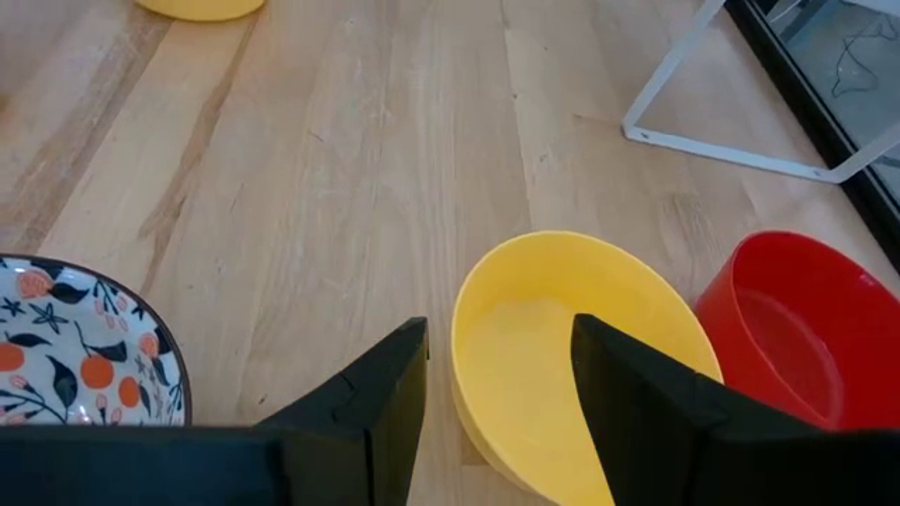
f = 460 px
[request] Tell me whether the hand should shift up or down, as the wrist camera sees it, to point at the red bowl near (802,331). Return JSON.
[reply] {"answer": "down"}
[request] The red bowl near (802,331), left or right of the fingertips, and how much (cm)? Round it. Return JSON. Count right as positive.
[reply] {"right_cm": 21}
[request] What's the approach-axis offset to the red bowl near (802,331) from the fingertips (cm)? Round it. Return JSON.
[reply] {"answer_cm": 15}
